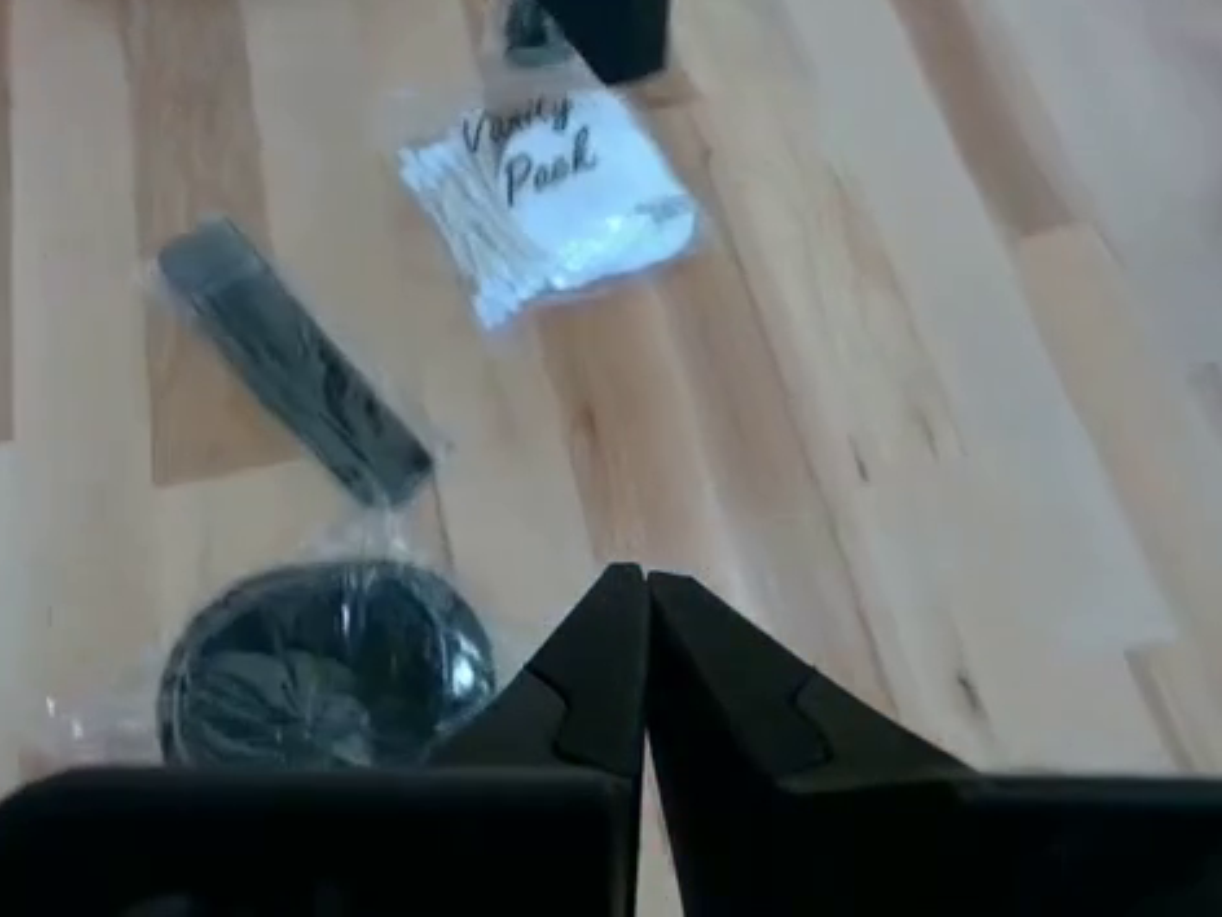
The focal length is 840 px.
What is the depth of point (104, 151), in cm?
31.2
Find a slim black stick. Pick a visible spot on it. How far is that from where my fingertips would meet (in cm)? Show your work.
Where the fingertips would meet: pixel (648, 597), depth ≈ 10.9 cm
Slim black stick: pixel (296, 366), depth ≈ 28.3 cm
Ahead = object depth - fingertip depth = 28.3 - 10.9 = 17.4 cm
Right of the fingertips ≈ -10.2 cm
Down from the fingertips ≈ -4.8 cm
Total distance = sqrt(ahead^2 + right^2 + down^2) = sqrt(17.4^2 + (-10.2)^2 + (-4.8)^2) = 20.7 cm
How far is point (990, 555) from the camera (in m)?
0.270
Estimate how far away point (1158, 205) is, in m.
0.318
